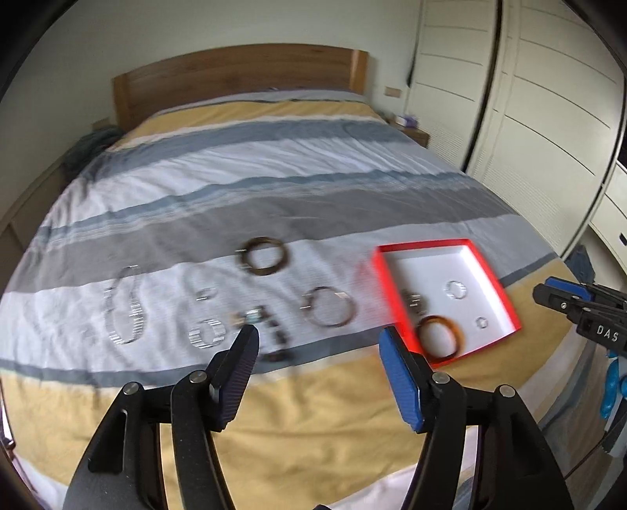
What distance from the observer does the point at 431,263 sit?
0.41 metres

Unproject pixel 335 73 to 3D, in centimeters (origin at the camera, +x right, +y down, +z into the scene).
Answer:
(11.8, -141.9, 135.4)

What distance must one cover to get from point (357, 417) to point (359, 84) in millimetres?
2000

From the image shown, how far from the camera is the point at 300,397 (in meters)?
0.24

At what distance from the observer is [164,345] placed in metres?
0.26

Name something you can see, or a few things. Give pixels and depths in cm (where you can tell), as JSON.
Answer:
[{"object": "bedspread", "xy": [274, 188], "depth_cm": 53.9}, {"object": "small ring", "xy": [481, 322]}]

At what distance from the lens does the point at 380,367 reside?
0.907 feet

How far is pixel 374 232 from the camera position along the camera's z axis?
451 mm

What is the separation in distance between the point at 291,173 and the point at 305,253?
12.32 inches

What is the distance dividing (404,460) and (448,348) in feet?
0.56

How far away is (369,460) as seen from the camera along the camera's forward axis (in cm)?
19.5

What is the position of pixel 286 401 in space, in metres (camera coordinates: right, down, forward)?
(-0.036, 0.150, 0.238)

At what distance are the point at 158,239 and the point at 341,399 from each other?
0.43 meters

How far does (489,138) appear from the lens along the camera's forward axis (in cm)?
111.7

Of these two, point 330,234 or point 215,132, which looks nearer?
point 330,234

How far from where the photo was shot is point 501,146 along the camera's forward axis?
3.454 feet

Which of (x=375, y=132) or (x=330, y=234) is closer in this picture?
(x=330, y=234)
